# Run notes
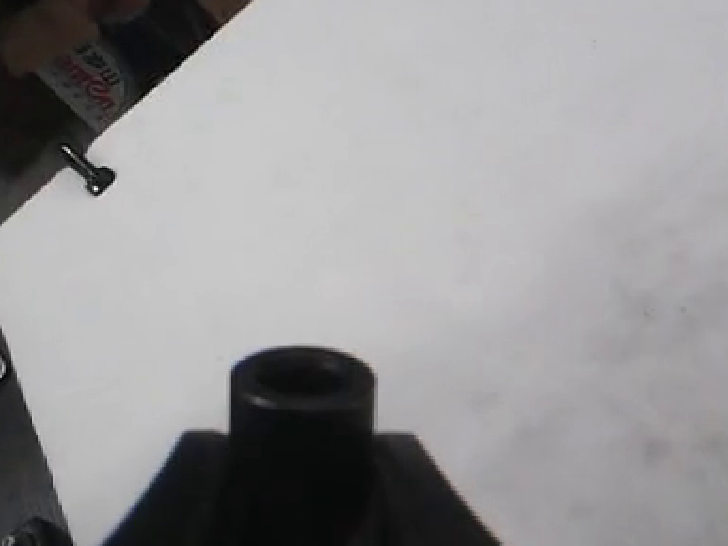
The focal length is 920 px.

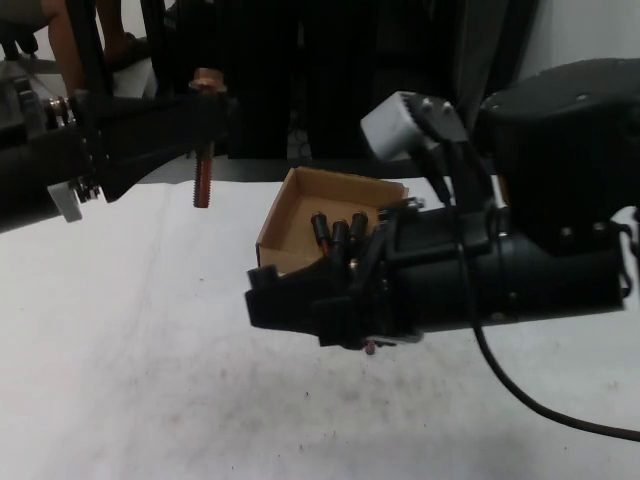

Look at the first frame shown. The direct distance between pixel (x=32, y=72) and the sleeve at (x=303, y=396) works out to 209.0 cm.
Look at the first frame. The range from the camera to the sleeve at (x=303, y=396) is 10.5 cm.
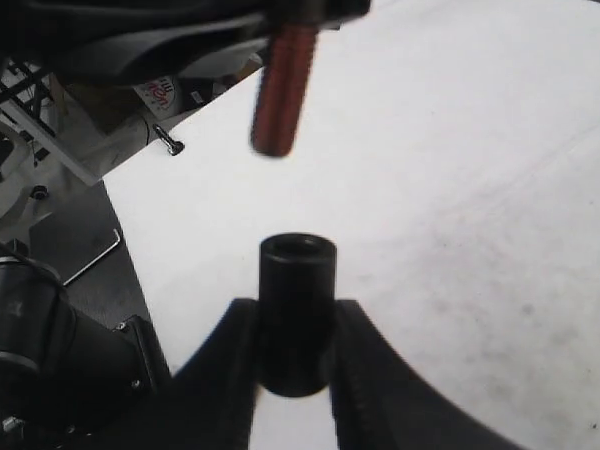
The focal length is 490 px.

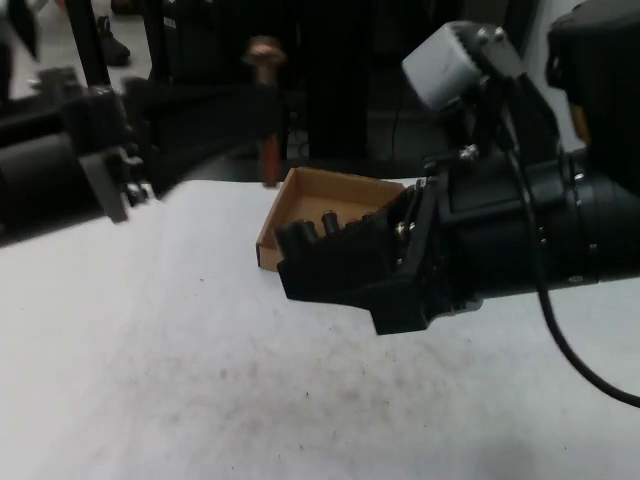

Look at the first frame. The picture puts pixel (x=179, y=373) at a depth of 49.8 cm.
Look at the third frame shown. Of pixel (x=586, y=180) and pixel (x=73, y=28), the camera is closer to pixel (x=73, y=28).
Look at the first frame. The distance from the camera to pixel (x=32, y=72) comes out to 200.8 cm.
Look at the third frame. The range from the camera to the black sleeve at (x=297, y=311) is 10.8 cm.
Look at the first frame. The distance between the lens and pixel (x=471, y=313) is 42.8 cm.
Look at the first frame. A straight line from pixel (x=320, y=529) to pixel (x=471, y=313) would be 32.6 cm long.
